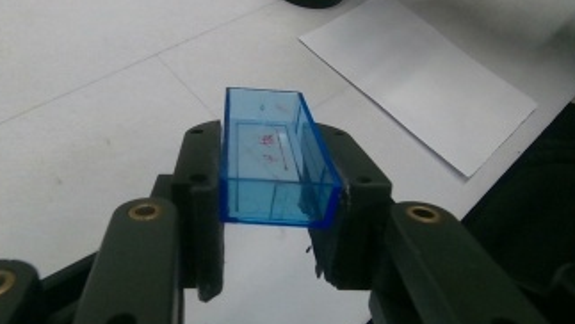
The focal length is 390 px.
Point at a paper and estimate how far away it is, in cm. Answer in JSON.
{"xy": [458, 107], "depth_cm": 26.7}
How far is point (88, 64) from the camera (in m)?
0.24
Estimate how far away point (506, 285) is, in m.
0.06
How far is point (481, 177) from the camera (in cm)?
24.1
